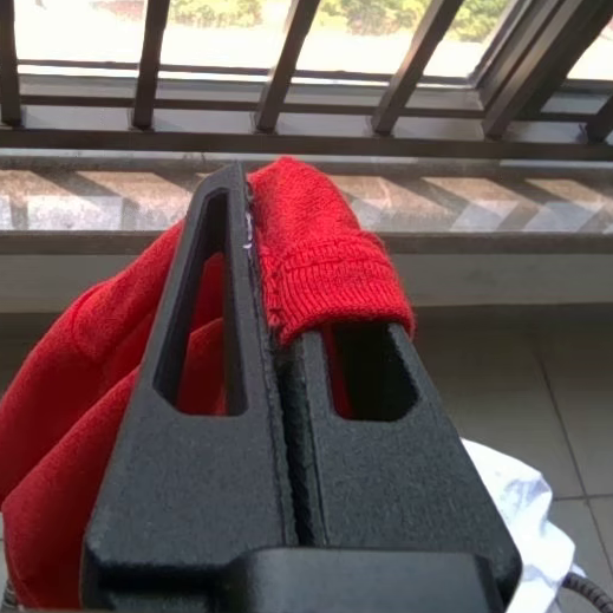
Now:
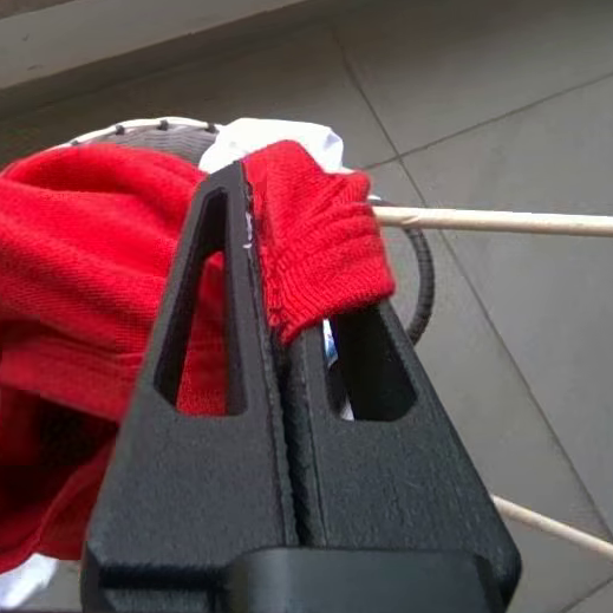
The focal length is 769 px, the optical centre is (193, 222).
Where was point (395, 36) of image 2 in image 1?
[605, 363]
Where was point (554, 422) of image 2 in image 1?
out of view
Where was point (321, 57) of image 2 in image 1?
[521, 364]
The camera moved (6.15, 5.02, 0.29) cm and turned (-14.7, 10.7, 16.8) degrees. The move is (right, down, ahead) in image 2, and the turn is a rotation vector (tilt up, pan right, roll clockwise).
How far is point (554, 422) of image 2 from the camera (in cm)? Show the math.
Same point in image 1: out of view, so can't triangulate
Depth by eye ≈ 102.3 cm
